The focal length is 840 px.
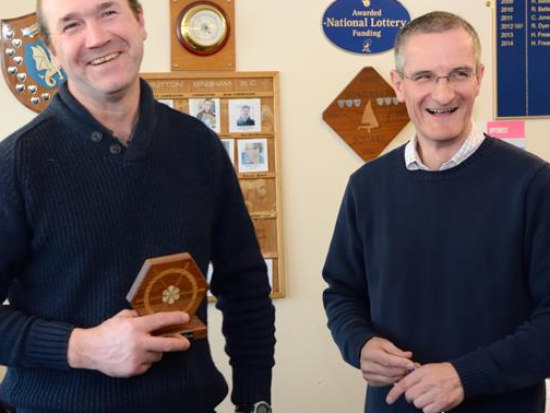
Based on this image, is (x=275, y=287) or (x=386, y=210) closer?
(x=386, y=210)

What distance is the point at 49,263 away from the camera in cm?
136

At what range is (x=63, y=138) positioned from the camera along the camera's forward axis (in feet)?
4.67

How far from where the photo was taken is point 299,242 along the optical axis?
3315 millimetres

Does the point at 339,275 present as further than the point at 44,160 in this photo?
Yes

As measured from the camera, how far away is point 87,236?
4.47ft

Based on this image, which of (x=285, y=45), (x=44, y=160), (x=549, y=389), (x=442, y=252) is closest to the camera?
(x=44, y=160)

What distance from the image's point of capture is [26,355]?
131 cm

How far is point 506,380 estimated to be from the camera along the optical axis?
1.60 metres

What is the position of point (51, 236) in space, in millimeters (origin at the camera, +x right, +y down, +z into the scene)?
(-365, 49, 1355)

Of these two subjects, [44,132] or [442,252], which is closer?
[44,132]

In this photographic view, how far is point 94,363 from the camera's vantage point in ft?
4.29

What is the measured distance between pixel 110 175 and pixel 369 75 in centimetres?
204

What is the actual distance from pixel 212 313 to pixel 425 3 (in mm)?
1487

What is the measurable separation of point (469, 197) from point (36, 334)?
0.91 meters

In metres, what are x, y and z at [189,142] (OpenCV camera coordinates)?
(-0.16, -0.12, 1.56)

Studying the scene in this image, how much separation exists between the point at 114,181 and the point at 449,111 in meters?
0.74

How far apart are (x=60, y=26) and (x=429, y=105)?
0.78m

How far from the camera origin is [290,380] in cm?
335

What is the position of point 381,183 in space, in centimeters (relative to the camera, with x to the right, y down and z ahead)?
(23, -5, 185)

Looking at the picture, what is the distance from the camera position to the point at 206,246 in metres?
1.53

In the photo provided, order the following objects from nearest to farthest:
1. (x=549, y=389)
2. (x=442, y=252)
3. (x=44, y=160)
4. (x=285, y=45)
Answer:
(x=44, y=160) < (x=442, y=252) < (x=549, y=389) < (x=285, y=45)

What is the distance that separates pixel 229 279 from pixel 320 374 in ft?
5.91
